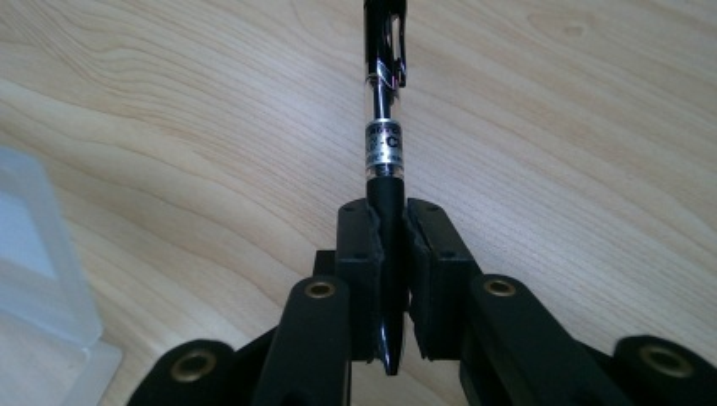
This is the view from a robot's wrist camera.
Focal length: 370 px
nearer to lens (point <391, 290> / point <142, 32>) = point <391, 290>
point <97, 192> depth estimate (centimetres) = 16
depth to point <164, 78> (centimetres) = 18
range point <142, 32> to point <486, 190> (centimetres) = 19
range point <97, 192> to point <200, 254> (centimetres) = 6
straight-line distance point <391, 290> to point <186, 327> (centimetres) = 9
